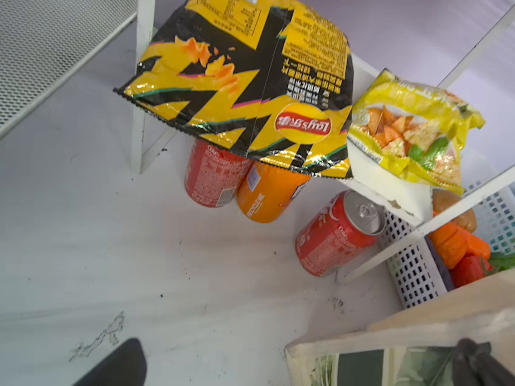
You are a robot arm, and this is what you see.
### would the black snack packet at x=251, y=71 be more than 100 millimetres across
yes

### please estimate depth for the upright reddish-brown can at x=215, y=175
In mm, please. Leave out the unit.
323

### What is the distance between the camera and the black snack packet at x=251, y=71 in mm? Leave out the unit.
265

